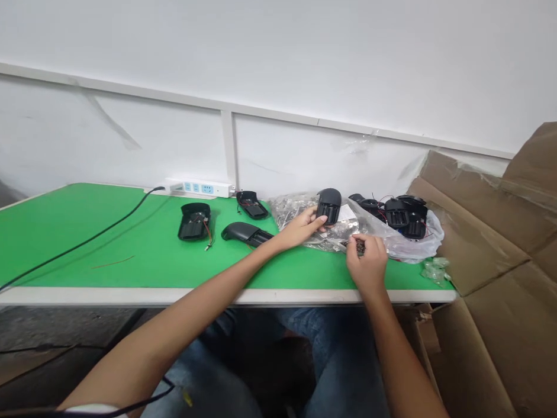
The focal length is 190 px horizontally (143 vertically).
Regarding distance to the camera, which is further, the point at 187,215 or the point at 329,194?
the point at 187,215

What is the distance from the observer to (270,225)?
1.808 ft

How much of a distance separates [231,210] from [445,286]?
602 mm

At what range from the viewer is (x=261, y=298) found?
1.148ft

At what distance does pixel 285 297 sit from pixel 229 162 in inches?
19.23

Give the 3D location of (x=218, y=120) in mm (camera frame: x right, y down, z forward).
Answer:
(-142, -295, 507)

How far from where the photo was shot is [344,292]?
0.35 meters

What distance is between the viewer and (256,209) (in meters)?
0.56

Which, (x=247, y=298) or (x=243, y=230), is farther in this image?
(x=243, y=230)

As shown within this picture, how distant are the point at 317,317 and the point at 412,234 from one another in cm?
41.2

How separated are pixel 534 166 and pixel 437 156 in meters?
0.28

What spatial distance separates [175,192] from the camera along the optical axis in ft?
2.20

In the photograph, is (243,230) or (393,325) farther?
(243,230)

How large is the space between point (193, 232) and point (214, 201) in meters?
0.20

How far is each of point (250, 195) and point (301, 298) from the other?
40.5cm

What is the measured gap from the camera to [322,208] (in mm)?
439

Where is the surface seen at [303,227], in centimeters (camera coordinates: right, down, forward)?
(5.5, 5.2, 40.2)

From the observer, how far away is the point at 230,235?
46.2 cm

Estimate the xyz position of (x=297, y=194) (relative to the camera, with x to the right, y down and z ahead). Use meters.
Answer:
(0.059, -0.055, 0.539)

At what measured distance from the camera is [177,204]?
60.8 cm

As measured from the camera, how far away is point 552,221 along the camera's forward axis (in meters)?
0.18
